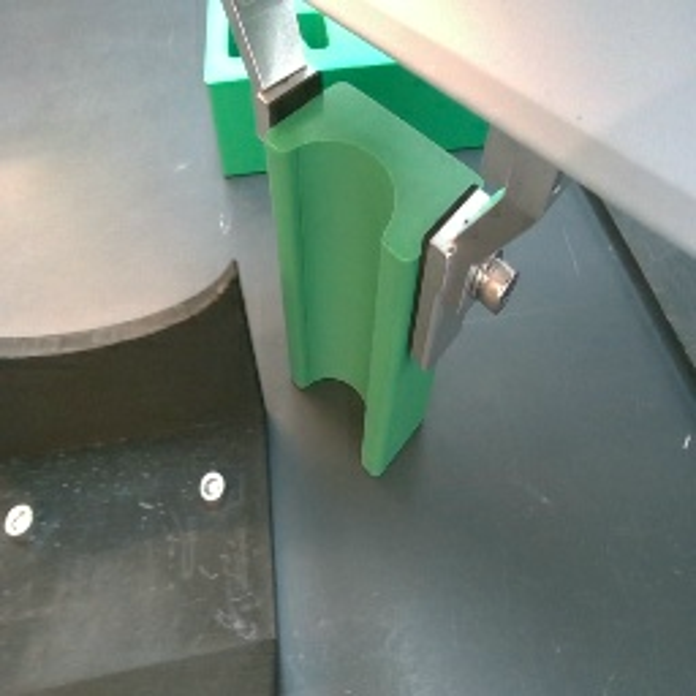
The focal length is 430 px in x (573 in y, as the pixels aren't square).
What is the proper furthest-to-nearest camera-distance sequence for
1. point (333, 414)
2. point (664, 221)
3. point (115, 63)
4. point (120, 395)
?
point (115, 63) → point (333, 414) → point (120, 395) → point (664, 221)

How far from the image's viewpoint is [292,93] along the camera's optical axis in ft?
0.45

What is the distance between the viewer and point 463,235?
106 mm

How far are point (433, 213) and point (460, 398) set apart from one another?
0.10m

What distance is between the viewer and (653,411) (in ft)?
0.67

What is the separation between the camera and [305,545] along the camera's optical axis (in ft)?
0.57

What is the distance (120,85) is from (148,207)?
0.390 ft

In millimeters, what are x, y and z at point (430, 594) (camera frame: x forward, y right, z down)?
(166, 36, 73)

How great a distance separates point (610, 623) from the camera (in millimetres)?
162

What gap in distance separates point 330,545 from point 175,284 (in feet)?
0.46

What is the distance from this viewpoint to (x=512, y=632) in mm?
161

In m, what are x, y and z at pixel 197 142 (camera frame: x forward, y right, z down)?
(0.295, -0.100, -0.108)

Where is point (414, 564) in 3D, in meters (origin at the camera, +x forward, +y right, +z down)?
(0.171, 0.030, 0.066)

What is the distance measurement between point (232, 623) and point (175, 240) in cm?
16.9

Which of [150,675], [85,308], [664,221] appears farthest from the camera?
[85,308]

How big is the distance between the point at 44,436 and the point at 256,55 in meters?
0.14

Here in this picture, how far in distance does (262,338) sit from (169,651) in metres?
0.11

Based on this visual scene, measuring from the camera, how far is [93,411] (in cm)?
17.1

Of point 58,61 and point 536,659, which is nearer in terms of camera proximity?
point 536,659

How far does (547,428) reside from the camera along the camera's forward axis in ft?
0.65

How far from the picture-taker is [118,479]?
0.586 ft

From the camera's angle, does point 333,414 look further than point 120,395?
Yes

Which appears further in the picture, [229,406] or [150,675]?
[229,406]
